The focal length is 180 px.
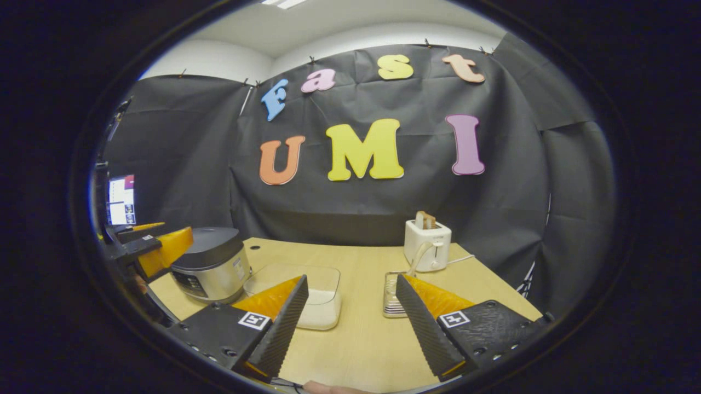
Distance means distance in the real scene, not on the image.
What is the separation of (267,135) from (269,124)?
8.9cm

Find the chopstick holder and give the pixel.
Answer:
[392,299]

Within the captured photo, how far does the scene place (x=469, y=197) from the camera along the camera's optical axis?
65.0cm

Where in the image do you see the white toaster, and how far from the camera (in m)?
(415, 236), 0.562 m

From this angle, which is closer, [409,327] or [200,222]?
[409,327]

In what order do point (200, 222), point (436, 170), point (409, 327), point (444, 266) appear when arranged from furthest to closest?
point (200, 222) > point (436, 170) > point (444, 266) > point (409, 327)

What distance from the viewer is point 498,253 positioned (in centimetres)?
60.7

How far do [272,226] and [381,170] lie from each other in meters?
0.689

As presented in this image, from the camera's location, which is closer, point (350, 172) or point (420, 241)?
point (420, 241)

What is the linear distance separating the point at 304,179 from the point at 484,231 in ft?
2.967

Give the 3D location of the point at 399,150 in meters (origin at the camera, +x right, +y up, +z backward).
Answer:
(0.220, 0.309, -0.718)

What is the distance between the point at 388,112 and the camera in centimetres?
70.0

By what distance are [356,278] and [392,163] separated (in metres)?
0.545

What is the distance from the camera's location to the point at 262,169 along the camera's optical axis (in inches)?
37.66

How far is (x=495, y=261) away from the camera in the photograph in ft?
2.009

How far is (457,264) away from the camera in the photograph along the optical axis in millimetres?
550

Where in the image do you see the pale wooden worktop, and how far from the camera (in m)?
(361, 345), 0.248 m

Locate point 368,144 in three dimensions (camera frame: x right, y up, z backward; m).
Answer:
(0.092, 0.354, -0.754)

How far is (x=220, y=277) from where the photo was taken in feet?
0.962

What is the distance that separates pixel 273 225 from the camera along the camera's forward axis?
97.2cm
